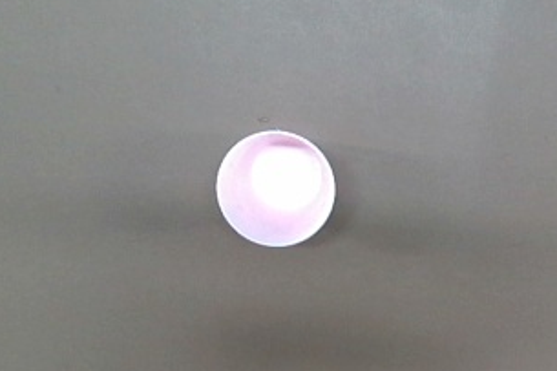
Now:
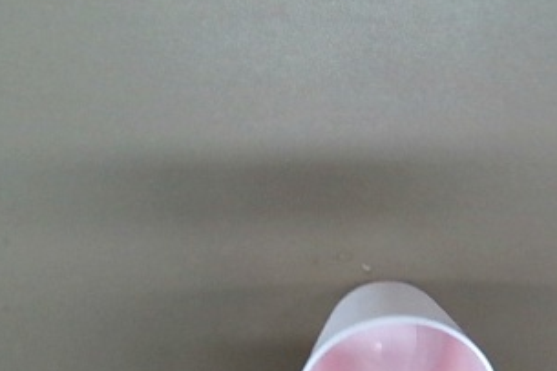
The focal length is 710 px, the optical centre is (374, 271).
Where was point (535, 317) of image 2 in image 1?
[383, 173]
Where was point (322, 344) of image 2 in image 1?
[238, 147]
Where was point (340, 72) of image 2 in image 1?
[271, 5]
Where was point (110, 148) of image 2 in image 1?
[127, 37]
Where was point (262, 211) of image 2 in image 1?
[216, 86]
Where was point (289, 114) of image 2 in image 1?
[238, 27]
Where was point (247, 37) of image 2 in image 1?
out of view
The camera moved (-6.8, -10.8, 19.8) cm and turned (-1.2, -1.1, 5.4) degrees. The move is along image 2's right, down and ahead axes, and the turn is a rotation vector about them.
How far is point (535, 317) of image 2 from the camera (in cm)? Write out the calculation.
Match in image 1: (383, 173)
Lens distortion: small
Without the rotation = (383, 173) rotated by (1.2, 1.1, -5.4) degrees = (387, 157)
Disparity in y = 157 - 317 = -160 px
Pixels from centre = 157 - 271 = -114 px
Depth = (focal length * move down - pixels from centre * move ahead) / disparity = (710 * (-10.8) - (-114) * 19.8) / (-160) = (-7668 - (-2257.2)) / (-160) = -5410.8 / (-160) = 33.8 cm
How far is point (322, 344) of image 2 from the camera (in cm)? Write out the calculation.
Match in image 1: (238, 147)
Lens distortion: small
Without the rotation = (238, 147) rotated by (1.2, 1.1, -5.4) degrees = (240, 145)
Disparity in y = 145 - 344 = -199 px
Pixels from centre = 145 - 271 = -126 px
Depth = (focal length * move down - pixels from centre * move ahead) / disparity = (710 * (-10.8) - (-126) * 19.8) / (-199) = (-7668 - (-2494.8)) / (-199) = -5173.2 / (-199) = 26.0 cm
